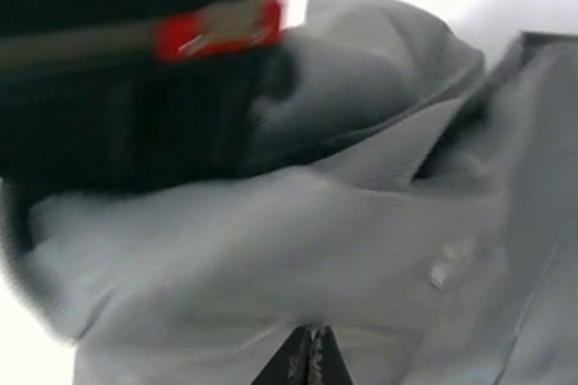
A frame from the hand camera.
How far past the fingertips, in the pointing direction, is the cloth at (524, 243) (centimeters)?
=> about 12.6 centimeters
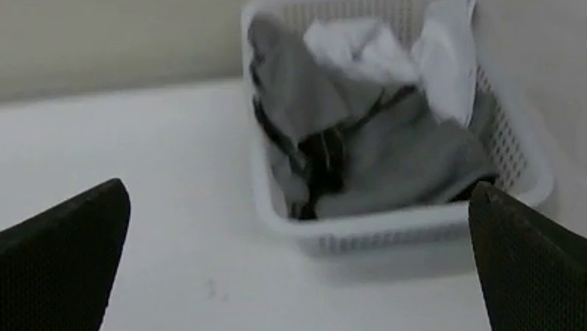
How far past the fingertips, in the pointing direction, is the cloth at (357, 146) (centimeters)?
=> about 25.9 centimeters
